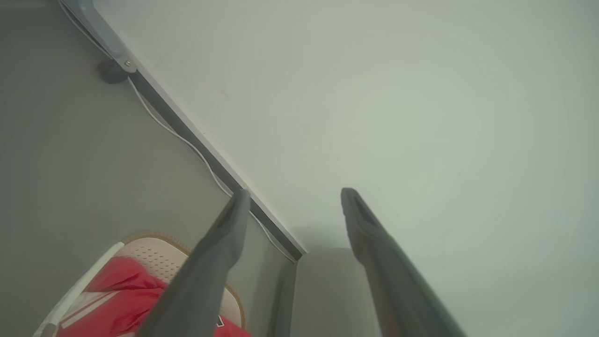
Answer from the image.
I want to know how far the point at (65, 114) is from the camera. Give it in mm. No need to be exact.
456 mm.
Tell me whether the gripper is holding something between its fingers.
No, there is nothing held between the gripper's fingers.
What distance separates the point at (474, 243) from the camera, in mm? No need to be exact.
821 mm.
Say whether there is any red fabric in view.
Yes, there is red fabric near the bottom left.
Could you estimate how far the basket at (140, 236) is from the camera, in mm? No need to be exact.
346 mm.
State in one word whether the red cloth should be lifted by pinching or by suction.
Pinching
